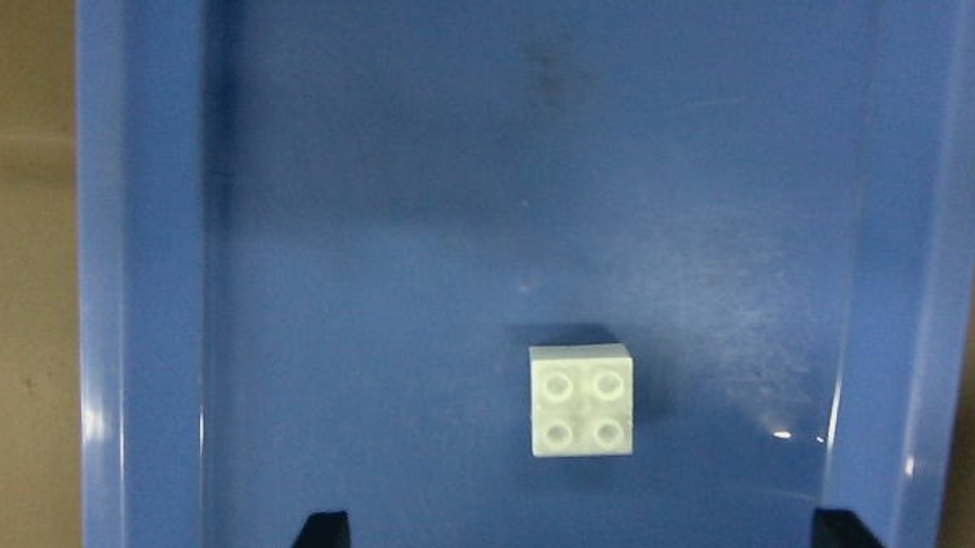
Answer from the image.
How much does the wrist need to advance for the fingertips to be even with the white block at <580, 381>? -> 10.8 centimetres more.
